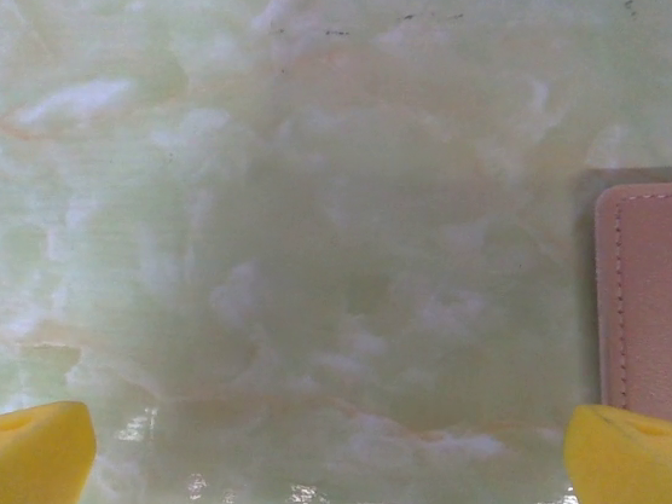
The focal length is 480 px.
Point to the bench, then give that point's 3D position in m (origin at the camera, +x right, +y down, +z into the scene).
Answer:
(297, 202), at (-0.009, -0.012, 0.112)

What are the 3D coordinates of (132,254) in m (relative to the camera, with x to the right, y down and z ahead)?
(-0.050, 0.001, 0.114)

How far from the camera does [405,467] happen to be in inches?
4.38

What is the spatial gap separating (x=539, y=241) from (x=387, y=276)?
3.6 centimetres

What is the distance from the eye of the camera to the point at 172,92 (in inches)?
4.48

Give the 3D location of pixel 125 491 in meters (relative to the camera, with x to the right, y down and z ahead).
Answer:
(-0.051, 0.058, 0.114)

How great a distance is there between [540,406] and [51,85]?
0.141m

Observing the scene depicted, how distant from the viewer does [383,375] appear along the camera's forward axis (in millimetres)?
111

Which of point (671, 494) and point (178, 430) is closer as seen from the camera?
point (671, 494)

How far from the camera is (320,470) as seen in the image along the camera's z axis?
0.112 meters

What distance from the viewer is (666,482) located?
6.7 cm

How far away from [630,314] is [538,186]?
34mm

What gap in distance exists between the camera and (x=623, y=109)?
11.0cm

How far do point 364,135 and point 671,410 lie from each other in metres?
0.090

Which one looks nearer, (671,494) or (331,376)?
(671,494)

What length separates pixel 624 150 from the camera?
11.0 centimetres

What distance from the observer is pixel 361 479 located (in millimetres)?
112
